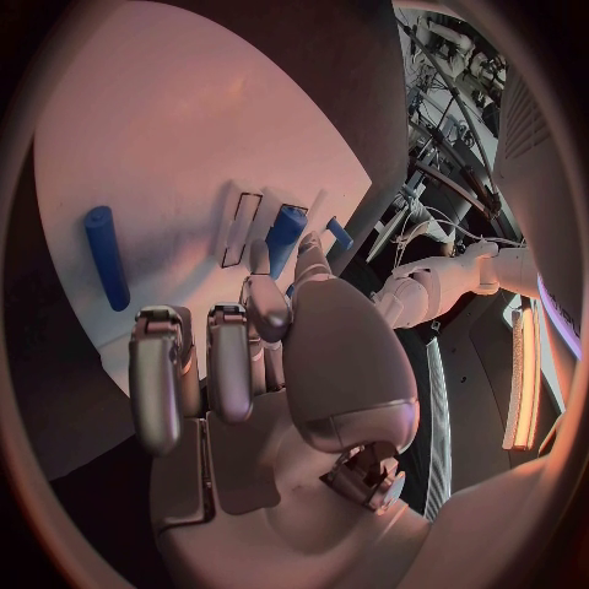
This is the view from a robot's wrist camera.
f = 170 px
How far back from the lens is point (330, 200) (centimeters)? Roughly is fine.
21 centimeters
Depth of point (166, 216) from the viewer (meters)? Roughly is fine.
0.08 meters
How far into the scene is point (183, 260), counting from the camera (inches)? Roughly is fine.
4 inches
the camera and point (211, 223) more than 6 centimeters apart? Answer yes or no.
yes
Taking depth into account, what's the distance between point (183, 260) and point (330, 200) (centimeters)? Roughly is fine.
18 centimeters
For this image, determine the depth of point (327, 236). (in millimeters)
272 millimeters
